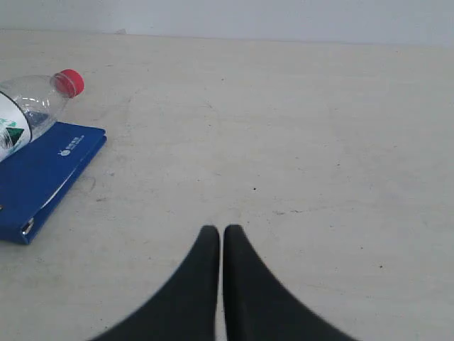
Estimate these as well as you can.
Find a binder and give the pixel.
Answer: [42, 171]
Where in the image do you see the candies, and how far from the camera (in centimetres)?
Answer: This photo doesn't show any candies.
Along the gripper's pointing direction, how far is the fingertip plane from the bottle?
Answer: 25.4 cm.
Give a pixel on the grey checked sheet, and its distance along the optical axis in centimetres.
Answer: I can't answer that: there isn't a grey checked sheet in the photo.
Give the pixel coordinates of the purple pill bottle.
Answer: The camera can't see the purple pill bottle from here.
